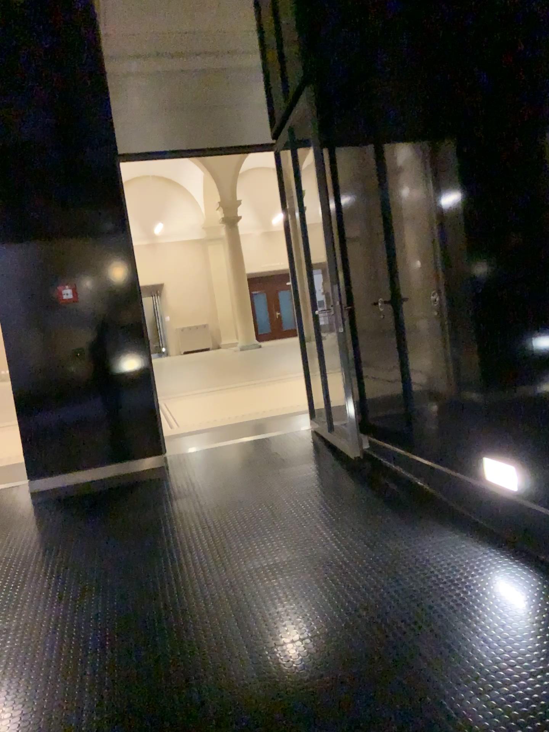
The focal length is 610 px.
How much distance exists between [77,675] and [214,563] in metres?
0.90

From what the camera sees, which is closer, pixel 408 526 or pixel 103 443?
pixel 408 526

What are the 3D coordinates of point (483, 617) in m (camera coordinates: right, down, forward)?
(0.81, 1.00, 2.34)

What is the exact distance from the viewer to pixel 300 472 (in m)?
4.34

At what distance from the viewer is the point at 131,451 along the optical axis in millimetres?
4816

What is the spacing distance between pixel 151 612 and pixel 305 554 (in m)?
0.79

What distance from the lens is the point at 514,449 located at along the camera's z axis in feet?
9.40

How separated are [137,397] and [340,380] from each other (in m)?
1.64

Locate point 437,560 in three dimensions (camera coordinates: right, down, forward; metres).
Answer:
(0.77, 0.94, 2.84)

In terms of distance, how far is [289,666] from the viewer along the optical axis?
2.17 metres

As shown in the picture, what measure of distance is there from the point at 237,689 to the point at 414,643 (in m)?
0.66

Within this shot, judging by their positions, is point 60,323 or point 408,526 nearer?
point 408,526

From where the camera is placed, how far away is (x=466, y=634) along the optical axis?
7.36 feet

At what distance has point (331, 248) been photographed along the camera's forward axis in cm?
410

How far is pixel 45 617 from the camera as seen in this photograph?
9.05 feet

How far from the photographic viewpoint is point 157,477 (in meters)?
4.41

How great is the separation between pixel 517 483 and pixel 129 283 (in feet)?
10.5

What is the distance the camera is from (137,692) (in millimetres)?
2133

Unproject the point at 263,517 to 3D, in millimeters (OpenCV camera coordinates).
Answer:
(-59, 932, 3557)

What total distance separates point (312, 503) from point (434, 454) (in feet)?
2.60
